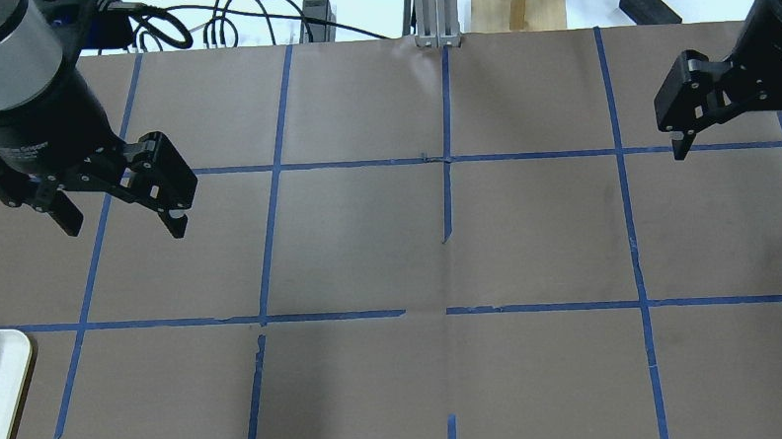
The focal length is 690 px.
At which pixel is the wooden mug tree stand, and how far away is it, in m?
(518, 9), 1.149 m
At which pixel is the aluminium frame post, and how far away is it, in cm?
(436, 19), 101.8 cm
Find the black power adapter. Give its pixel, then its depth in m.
(638, 2), 1.160 m
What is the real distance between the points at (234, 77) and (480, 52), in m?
0.381
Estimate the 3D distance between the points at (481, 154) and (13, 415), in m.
0.701
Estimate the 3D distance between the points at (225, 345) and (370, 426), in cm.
22.1
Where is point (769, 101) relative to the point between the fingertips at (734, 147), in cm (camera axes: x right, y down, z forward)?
-0.7, -1.4, -7.5
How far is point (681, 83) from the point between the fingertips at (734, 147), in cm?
11.5
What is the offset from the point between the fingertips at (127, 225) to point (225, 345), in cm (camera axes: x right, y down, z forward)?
-0.9, 11.2, 30.2
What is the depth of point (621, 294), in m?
0.881
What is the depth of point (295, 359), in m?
0.869
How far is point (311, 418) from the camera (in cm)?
83.4
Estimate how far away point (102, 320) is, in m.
0.905
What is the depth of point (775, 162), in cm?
95.1
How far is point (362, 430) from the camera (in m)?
0.828
